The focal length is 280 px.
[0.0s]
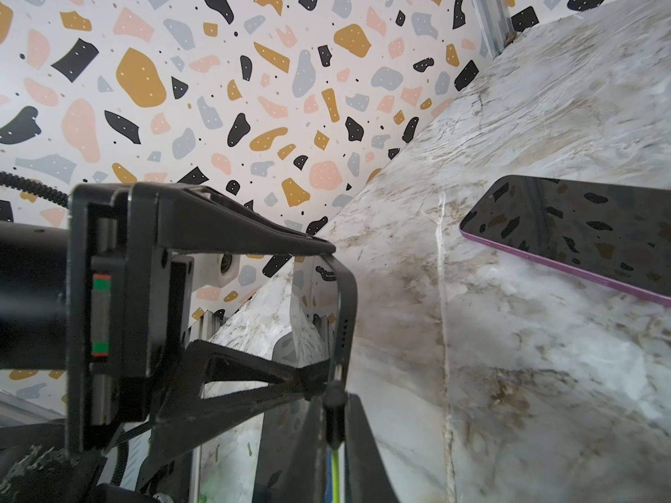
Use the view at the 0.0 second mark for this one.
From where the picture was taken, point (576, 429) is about 0.137 metres away.
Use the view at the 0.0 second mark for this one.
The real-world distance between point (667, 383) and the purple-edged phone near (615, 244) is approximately 0.076 metres.
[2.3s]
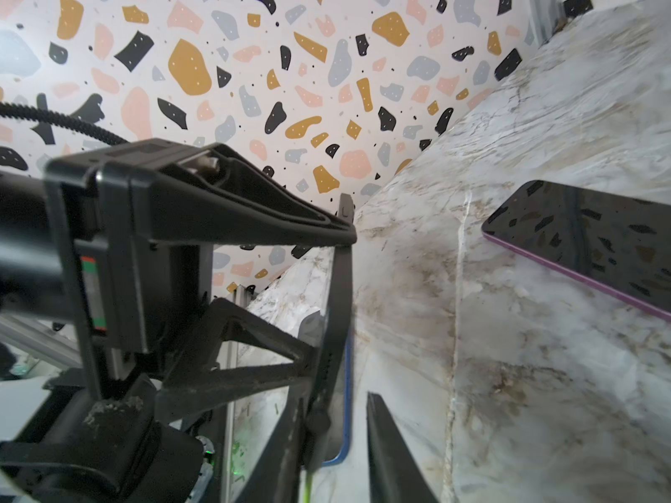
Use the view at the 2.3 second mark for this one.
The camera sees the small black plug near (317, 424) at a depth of 0.089 metres.
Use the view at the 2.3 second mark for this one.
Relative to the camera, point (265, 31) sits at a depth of 0.422 metres.
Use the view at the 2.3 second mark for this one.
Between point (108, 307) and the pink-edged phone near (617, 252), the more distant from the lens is the pink-edged phone near (617, 252).
